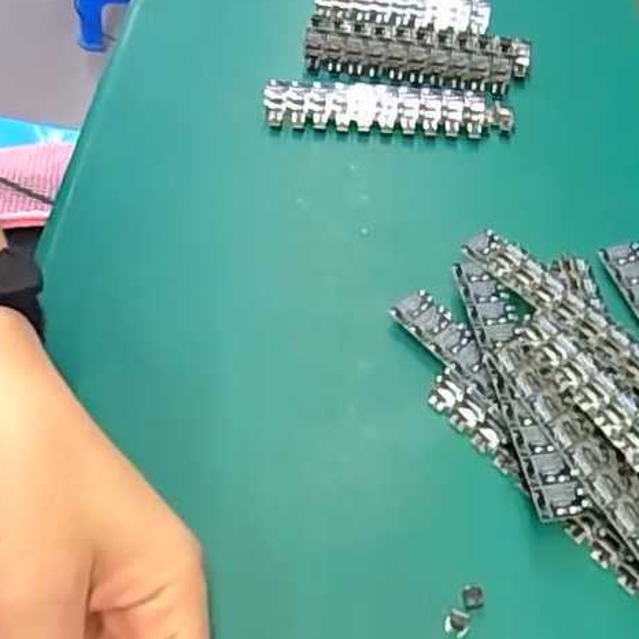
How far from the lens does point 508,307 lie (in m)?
0.32

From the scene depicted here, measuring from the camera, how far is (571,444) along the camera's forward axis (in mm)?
284

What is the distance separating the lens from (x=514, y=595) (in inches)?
10.83

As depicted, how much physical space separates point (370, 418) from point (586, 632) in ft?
0.33

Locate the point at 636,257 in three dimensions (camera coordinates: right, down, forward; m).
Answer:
(0.140, -0.028, 0.339)

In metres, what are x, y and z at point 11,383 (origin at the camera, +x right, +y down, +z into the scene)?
(-0.083, 0.016, 0.228)

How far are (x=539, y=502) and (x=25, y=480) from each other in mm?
161

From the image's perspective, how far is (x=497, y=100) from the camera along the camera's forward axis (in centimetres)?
39.7

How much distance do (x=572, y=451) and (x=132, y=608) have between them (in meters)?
0.15

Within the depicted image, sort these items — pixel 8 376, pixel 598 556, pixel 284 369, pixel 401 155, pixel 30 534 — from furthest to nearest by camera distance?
pixel 401 155 → pixel 284 369 → pixel 598 556 → pixel 8 376 → pixel 30 534

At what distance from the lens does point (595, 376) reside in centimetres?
30.0

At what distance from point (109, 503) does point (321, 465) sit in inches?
3.73

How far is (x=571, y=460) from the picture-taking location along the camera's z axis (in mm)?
282

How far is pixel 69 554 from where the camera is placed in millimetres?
216

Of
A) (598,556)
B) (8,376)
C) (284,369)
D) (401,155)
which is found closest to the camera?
(8,376)

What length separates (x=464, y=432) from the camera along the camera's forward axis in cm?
30.4

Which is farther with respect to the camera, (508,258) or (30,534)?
(508,258)

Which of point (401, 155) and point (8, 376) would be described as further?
point (401, 155)

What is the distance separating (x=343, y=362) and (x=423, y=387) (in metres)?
0.03

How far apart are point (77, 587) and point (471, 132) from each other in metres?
0.27

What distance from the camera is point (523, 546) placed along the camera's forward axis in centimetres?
28.3

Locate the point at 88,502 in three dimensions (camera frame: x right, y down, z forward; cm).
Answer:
(-5.9, 4.6, 22.2)

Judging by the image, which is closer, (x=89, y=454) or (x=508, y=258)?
(x=89, y=454)
